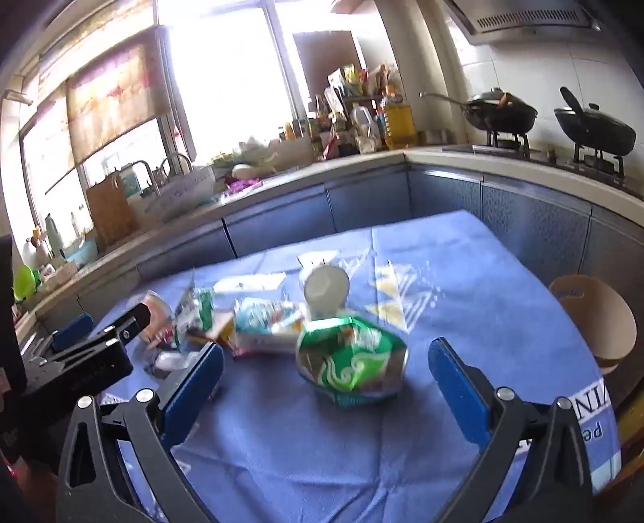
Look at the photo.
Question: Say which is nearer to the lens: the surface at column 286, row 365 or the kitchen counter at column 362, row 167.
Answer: The surface at column 286, row 365.

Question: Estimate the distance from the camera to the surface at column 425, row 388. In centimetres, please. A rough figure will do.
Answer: 22cm.

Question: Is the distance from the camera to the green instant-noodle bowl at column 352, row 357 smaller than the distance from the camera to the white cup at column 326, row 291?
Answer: Yep.

